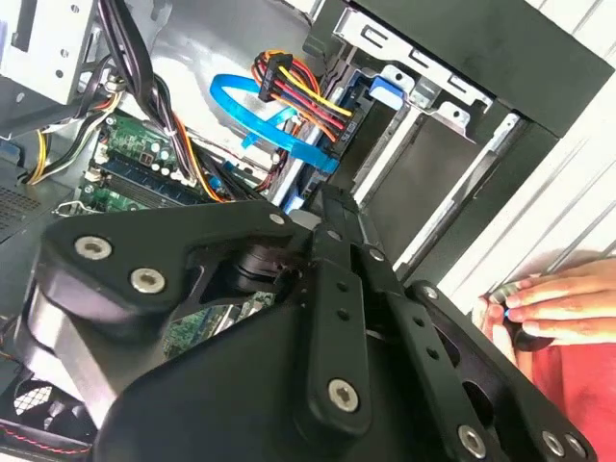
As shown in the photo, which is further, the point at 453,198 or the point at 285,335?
the point at 453,198

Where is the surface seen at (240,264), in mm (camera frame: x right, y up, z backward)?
(-18, -10, -107)

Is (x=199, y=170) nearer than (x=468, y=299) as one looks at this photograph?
Yes

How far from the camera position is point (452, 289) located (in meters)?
0.442

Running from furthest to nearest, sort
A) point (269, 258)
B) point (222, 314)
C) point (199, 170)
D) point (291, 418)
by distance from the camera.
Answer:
point (222, 314), point (199, 170), point (269, 258), point (291, 418)

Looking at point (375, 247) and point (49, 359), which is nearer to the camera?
point (49, 359)

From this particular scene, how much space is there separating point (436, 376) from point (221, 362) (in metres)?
0.042

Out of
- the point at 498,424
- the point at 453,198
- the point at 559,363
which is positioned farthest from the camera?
the point at 559,363

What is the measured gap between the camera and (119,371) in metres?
0.065

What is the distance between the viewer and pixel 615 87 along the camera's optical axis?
0.341 metres

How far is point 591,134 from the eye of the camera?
14.17 inches

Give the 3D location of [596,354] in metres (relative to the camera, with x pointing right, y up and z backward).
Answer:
(0.439, -0.190, -0.571)

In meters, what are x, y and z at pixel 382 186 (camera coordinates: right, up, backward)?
(0.073, 0.041, -0.366)

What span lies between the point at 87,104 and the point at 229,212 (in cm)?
22.2

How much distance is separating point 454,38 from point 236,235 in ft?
0.445

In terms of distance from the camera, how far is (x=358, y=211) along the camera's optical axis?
0.156 meters

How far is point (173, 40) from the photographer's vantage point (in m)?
0.318

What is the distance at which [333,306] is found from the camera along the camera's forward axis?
3.24 inches

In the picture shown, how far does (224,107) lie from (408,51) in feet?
0.299

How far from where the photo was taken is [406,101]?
7.58 inches

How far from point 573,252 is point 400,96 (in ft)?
1.169

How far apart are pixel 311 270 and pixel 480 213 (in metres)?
0.141

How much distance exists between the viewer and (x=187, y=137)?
0.286 meters
